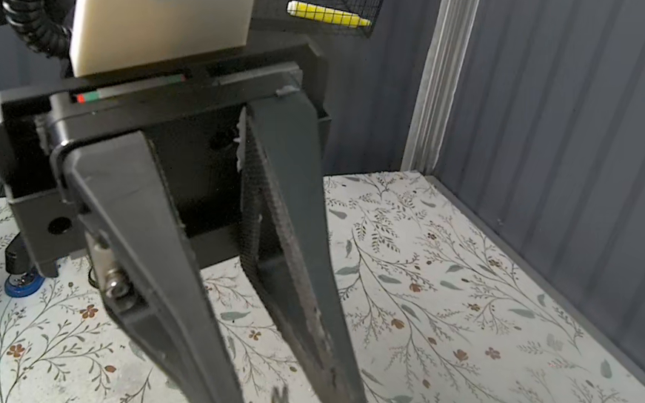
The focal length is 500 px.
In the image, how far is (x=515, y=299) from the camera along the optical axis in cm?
68.3

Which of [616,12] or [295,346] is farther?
[616,12]

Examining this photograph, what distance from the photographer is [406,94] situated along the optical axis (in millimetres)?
917

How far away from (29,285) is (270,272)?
1.629 feet

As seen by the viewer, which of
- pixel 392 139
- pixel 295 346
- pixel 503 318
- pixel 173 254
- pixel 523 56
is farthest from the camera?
pixel 392 139

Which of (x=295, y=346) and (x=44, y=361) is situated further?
(x=44, y=361)

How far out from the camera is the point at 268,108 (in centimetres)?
14.2

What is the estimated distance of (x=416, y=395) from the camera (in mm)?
530

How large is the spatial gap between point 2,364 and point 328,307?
18.93 inches

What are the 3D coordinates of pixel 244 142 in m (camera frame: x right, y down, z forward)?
(-0.025, -0.017, 0.149)

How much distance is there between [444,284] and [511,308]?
8.4 cm

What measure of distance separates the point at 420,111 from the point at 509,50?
19.9 centimetres

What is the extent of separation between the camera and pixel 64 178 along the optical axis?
12.4 cm

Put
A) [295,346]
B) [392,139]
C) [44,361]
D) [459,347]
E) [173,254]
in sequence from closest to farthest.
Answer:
[173,254] < [295,346] < [44,361] < [459,347] < [392,139]

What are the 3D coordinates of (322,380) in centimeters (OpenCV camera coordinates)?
(-0.1, 4.2, 13.1)

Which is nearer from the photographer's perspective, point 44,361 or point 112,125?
point 112,125

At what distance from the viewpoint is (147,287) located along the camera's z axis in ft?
0.38

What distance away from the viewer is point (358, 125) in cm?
91.1

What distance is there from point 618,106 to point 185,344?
0.67 meters

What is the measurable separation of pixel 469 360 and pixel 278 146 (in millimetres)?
506

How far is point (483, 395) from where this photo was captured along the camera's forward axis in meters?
0.54

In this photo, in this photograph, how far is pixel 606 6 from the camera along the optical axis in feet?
2.08

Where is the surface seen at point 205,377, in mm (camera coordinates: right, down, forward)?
(-26, 36, 111)
